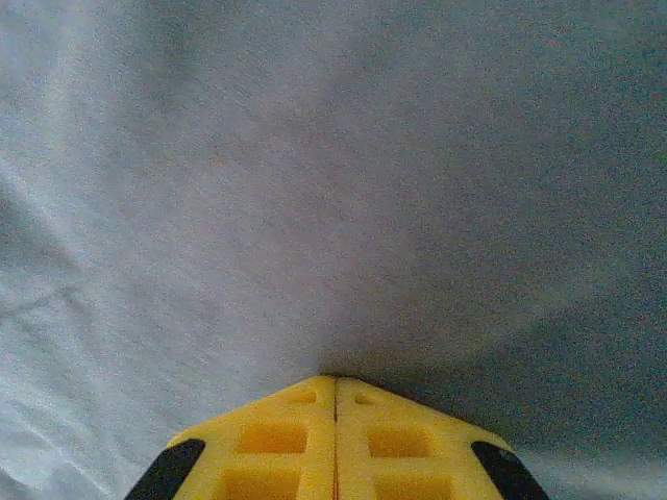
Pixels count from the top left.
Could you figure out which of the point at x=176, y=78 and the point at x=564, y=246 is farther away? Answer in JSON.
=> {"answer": "point at x=176, y=78"}
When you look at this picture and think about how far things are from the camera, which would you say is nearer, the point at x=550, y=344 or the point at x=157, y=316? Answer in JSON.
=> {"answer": "point at x=550, y=344"}
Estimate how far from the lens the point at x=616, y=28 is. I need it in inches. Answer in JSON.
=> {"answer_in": 2.0}
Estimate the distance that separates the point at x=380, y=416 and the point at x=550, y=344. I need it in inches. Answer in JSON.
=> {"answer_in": 1.3}
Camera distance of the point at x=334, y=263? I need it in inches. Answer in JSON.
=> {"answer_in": 3.3}
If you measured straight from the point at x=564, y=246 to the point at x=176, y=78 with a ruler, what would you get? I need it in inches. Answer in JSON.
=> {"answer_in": 3.2}
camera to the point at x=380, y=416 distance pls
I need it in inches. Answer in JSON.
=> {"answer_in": 2.9}
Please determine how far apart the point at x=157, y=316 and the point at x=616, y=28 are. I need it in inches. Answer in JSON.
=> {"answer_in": 4.7}
